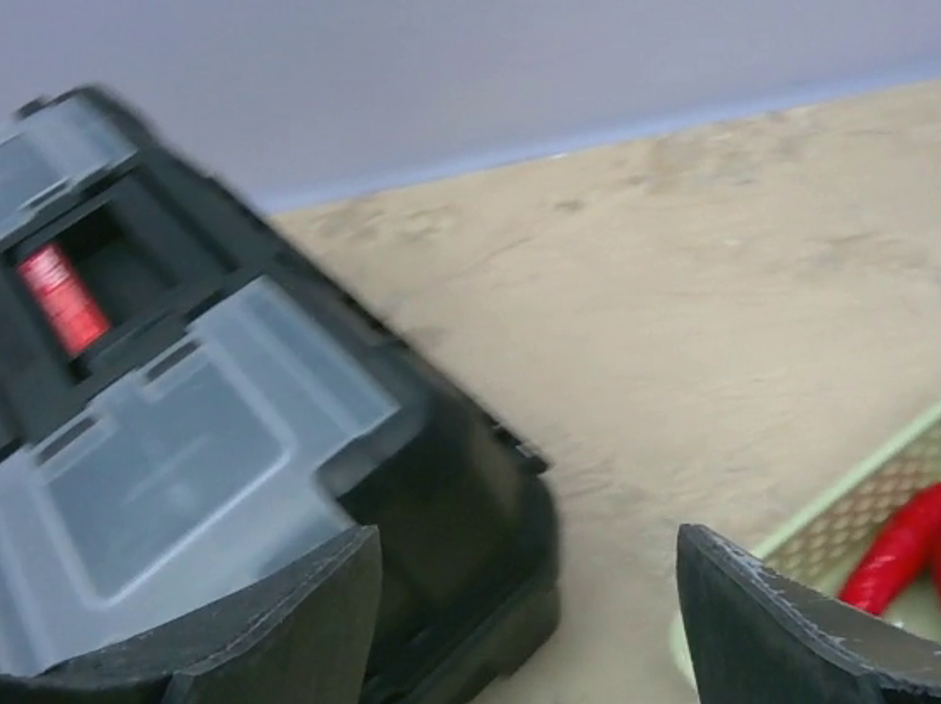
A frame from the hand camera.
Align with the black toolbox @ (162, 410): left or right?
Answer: left
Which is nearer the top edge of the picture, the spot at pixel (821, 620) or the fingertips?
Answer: the fingertips
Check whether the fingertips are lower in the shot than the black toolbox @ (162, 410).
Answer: yep
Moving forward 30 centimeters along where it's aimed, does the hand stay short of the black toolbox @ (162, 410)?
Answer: nope
